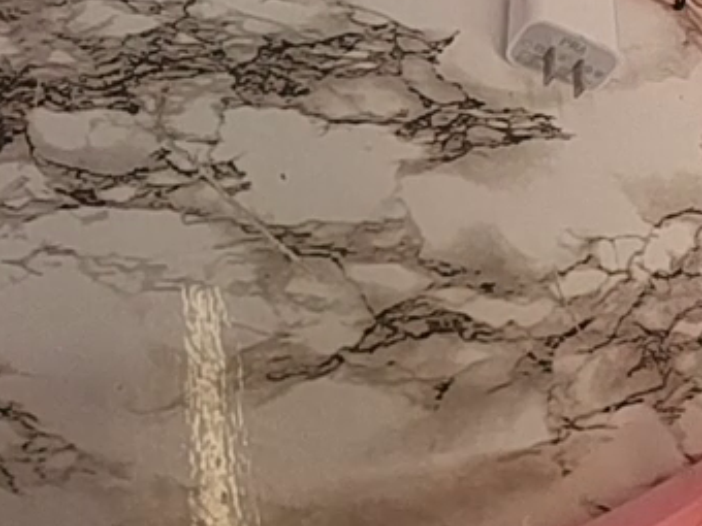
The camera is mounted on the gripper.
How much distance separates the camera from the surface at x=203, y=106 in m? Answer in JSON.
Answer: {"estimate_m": 0.208}
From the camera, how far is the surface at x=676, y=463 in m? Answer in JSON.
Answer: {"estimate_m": 0.199}
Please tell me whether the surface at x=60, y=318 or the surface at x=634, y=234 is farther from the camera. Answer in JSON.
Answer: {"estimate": "surface at x=634, y=234"}
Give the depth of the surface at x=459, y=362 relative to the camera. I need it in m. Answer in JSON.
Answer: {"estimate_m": 0.194}
